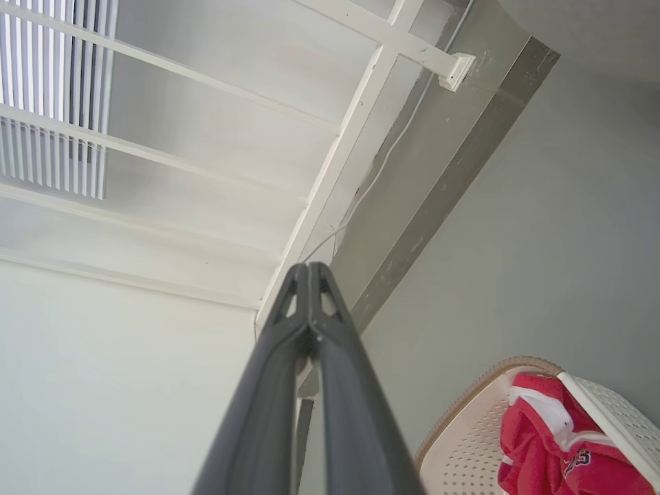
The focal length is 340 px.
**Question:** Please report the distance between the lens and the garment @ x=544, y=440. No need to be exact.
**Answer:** Estimated at 35 cm.

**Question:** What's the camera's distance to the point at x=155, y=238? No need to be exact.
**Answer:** The point at x=155, y=238 sits about 95 cm away.

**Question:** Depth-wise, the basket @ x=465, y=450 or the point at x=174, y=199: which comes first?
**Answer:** It's the basket @ x=465, y=450.

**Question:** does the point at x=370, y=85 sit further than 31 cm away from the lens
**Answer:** Yes

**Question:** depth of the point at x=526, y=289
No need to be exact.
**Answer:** It's 55 cm away.

